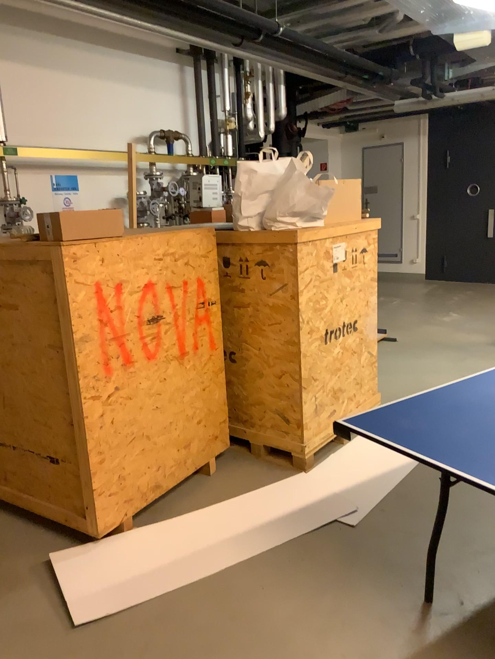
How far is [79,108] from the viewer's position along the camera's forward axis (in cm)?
421

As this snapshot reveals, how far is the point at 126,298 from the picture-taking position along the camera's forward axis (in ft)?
8.19

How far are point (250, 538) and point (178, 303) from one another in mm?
1188

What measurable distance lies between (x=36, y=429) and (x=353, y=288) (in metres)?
2.00

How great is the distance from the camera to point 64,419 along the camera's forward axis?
246 cm

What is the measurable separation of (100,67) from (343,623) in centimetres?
418

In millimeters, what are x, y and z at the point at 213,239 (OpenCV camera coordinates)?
(-187, -477, 3152)

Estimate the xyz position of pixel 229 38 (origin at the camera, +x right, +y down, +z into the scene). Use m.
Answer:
(-0.14, -2.33, 4.49)

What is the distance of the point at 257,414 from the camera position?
3.30 meters

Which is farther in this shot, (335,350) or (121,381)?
(335,350)

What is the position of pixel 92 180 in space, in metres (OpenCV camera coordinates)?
(-1.21, -1.12, 4.32)

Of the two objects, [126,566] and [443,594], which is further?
[126,566]

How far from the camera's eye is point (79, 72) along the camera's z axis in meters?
4.18

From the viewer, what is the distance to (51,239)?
2254 millimetres

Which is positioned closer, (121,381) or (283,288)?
(121,381)

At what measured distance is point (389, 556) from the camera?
93.1 inches

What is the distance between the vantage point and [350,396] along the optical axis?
354 centimetres

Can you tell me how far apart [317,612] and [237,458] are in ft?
4.48

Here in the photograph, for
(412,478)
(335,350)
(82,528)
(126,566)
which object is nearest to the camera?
(126,566)

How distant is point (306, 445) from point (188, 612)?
1.29m

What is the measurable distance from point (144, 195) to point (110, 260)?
7.63 ft

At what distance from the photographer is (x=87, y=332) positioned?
2.31 meters

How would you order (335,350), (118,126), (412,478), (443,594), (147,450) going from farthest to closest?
(118,126), (335,350), (412,478), (147,450), (443,594)
